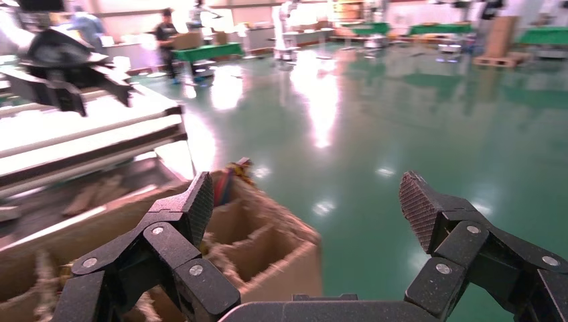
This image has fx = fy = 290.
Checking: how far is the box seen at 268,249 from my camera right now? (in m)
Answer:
0.422
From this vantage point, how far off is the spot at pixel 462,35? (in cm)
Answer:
562.5
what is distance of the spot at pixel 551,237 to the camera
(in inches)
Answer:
69.3
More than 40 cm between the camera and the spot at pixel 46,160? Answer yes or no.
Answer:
yes
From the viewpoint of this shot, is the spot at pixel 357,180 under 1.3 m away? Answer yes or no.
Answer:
no
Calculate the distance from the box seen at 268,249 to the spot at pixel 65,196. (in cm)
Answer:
156.7
